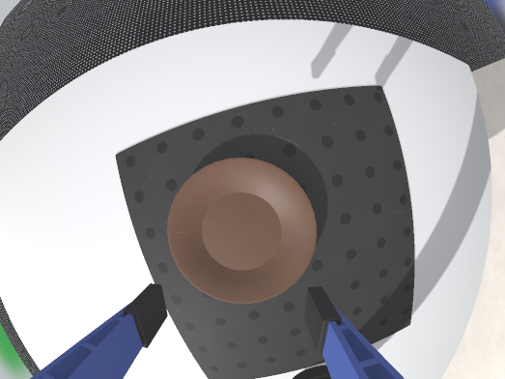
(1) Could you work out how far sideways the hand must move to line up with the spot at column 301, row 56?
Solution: Relative to the jaws, the side-to-side position of the spot at column 301, row 56 is 6.1 cm to the right.
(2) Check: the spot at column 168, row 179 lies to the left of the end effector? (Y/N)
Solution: Y.
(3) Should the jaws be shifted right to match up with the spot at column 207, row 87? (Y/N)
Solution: N.
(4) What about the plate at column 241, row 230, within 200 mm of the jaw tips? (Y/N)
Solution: Y.
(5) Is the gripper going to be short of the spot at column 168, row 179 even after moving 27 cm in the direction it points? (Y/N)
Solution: N.
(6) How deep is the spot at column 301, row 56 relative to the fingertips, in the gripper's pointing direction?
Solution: Measured along the approach axis, the fingertips are short of the spot at column 301, row 56 by 12.5 cm.
